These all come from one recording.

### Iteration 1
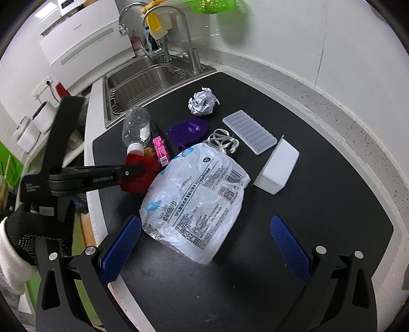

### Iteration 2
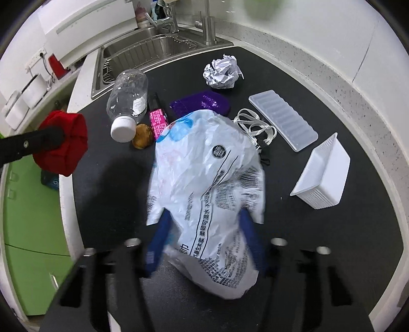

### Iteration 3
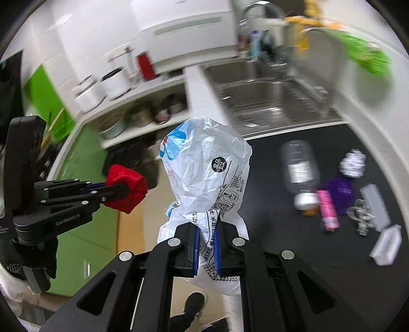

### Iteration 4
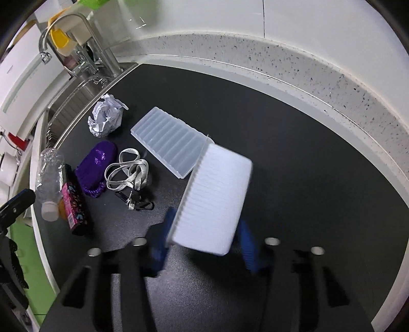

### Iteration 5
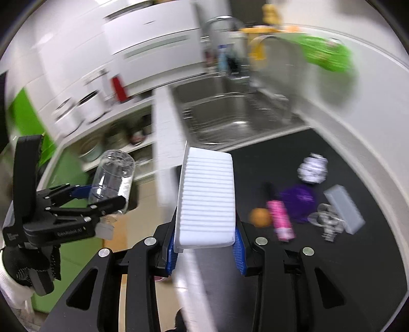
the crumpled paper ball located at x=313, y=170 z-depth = 0.264 meters
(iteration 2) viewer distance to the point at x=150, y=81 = 0.259 meters
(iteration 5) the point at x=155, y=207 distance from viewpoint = 1.300 meters
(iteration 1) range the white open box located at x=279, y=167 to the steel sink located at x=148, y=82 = 0.726 meters
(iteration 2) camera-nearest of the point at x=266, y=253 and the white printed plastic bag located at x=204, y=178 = The point at x=266, y=253
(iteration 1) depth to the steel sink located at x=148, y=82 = 0.634 meters
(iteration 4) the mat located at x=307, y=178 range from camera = 0.131 meters
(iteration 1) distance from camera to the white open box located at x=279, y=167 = 0.192 meters
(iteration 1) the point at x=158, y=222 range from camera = 0.171 meters
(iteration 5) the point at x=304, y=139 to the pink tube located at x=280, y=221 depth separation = 0.147 meters
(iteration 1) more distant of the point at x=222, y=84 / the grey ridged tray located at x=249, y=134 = The point at x=222, y=84
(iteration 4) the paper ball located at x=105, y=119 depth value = 0.179 meters
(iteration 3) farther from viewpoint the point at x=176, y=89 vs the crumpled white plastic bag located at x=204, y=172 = The point at x=176, y=89
